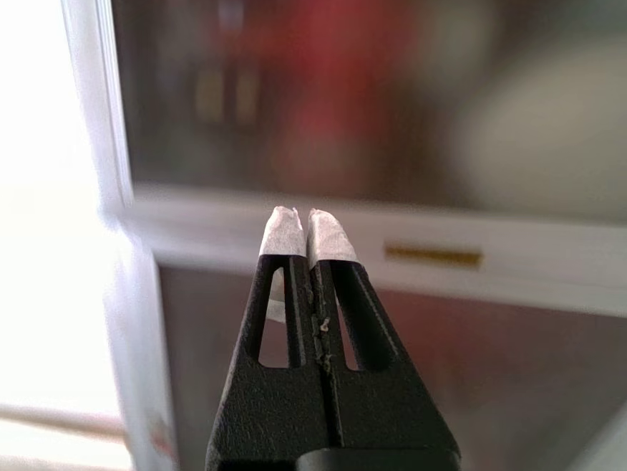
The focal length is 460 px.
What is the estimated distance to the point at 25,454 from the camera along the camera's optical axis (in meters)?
1.053

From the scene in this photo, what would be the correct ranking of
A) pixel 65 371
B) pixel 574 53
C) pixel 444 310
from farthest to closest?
pixel 65 371
pixel 444 310
pixel 574 53

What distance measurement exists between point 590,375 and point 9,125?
794 millimetres

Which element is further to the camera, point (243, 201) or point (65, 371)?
point (65, 371)

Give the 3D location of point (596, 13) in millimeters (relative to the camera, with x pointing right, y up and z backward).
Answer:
(192, 152, -341)

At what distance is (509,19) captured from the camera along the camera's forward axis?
0.343 meters

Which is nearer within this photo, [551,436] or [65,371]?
[551,436]

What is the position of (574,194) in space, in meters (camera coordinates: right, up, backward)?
(0.219, 0.034, -0.418)

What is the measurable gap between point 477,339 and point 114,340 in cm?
41.7

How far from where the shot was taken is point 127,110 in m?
0.381

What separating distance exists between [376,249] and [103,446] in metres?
0.920

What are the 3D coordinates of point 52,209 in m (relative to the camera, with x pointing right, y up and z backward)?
(-0.413, 0.041, -0.692)

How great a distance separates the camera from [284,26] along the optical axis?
34.6cm

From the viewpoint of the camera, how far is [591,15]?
34.1 cm

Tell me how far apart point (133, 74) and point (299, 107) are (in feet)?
0.452

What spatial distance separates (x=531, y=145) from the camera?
396 mm

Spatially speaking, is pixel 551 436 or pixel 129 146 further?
pixel 551 436

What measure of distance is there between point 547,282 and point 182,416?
0.468 metres

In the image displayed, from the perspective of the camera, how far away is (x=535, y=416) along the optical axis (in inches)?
22.18

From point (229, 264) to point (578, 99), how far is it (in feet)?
1.073

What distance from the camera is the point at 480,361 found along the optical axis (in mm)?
519

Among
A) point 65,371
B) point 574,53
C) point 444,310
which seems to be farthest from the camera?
point 65,371

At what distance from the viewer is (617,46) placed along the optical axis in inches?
13.92
